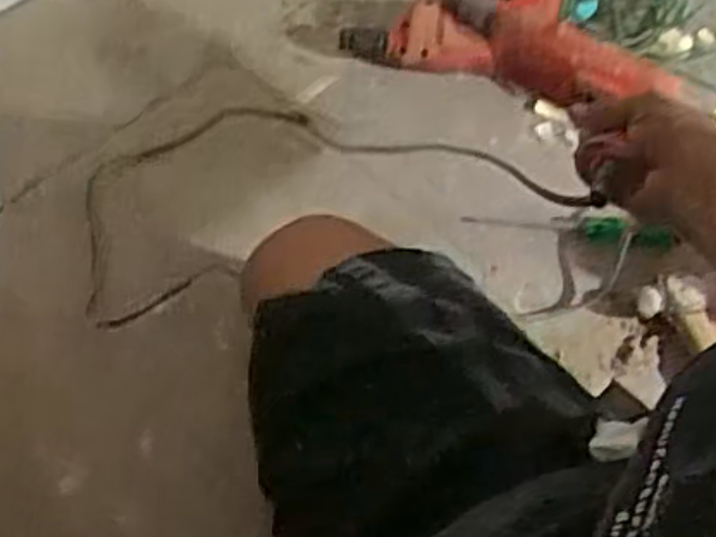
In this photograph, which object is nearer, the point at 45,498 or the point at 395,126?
the point at 45,498

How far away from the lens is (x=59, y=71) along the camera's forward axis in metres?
1.00

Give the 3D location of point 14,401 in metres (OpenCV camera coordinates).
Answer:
(-0.276, 0.107, 0.806)

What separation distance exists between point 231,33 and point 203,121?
0.418ft

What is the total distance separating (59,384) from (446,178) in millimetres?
419

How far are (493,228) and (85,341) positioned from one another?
1.306ft

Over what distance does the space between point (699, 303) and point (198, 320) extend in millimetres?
450

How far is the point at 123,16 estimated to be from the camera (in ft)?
3.46

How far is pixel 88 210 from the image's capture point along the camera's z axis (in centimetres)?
95.6

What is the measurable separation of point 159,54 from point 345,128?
0.683 ft

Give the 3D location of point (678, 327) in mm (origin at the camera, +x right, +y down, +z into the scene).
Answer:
(289, 53, 935)

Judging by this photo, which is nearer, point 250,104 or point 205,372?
point 205,372

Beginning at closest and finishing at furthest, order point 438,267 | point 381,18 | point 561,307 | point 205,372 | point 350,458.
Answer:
point 350,458 < point 438,267 < point 205,372 < point 561,307 < point 381,18

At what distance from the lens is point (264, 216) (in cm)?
98.3

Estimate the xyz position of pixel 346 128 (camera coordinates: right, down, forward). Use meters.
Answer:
(-0.011, -0.142, 1.023)

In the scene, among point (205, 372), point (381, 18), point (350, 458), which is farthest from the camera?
point (381, 18)

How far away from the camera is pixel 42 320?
863mm

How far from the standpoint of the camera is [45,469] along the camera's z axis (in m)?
0.80

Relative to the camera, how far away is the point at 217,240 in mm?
963

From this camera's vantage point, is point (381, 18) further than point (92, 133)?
Yes

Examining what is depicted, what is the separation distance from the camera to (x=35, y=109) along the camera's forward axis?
978mm

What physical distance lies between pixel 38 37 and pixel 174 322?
366 millimetres

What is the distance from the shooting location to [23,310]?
2.840 ft
